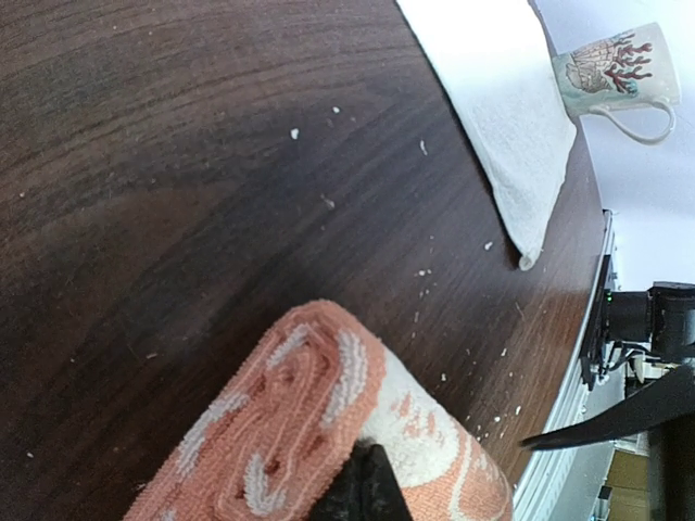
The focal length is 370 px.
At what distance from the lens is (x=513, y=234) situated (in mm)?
206

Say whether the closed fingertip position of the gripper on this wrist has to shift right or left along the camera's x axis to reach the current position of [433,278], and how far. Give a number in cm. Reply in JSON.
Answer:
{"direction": "right", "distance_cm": 3.2}

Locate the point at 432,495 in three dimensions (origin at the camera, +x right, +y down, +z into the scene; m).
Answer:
(0.024, 0.071, 0.099)

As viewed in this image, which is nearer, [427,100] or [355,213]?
[355,213]

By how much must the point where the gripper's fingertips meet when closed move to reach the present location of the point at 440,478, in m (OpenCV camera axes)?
(0.025, 0.012, 0.008)

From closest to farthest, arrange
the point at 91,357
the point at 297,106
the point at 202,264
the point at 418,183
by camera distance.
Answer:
the point at 91,357, the point at 202,264, the point at 297,106, the point at 418,183

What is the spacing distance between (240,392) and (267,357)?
1.1 cm

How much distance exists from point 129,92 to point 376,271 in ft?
0.32

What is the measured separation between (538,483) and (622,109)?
383 mm

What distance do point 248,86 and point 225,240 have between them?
0.158 feet

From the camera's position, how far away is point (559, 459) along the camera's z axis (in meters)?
0.29

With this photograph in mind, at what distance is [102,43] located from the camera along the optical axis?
0.221ft

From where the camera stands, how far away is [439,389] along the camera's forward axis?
0.510 feet

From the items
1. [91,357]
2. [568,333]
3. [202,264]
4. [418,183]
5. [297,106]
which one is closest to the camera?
[91,357]

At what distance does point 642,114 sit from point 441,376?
40.2 cm

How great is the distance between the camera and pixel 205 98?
0.292 ft

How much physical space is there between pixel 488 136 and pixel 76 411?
0.722ft

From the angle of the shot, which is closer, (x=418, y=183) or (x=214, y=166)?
(x=214, y=166)

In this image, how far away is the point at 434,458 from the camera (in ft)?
0.33

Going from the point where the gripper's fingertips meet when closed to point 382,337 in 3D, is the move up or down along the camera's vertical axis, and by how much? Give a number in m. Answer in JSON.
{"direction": "up", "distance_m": 0.029}

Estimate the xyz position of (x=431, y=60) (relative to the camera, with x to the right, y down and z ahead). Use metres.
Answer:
(0.038, -0.107, 0.161)

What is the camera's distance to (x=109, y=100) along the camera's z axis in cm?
7.1

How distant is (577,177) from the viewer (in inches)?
13.68

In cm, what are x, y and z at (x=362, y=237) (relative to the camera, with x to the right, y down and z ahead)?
(0.2, -1.2, 12.7)

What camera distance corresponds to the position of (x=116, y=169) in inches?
2.90

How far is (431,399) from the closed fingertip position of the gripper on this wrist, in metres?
0.03

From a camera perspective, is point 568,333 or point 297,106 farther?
point 568,333
